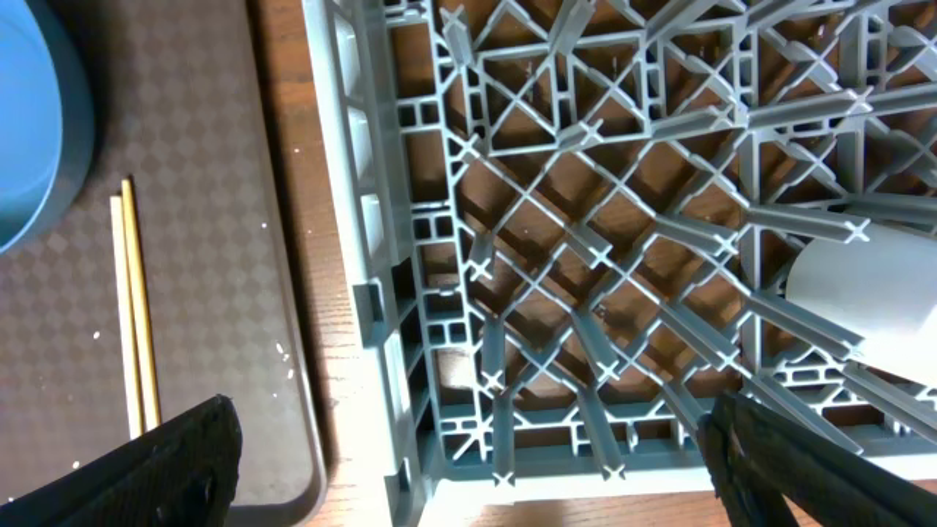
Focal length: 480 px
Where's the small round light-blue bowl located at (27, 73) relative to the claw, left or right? The answer is left.
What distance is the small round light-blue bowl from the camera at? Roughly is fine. Somewhere near 12 inches.
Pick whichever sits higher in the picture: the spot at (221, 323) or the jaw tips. The spot at (221, 323) is higher in the picture.
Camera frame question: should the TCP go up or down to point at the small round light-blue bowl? Up, in the camera frame.
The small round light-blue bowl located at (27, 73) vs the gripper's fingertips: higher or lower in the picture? The small round light-blue bowl located at (27, 73) is higher in the picture.
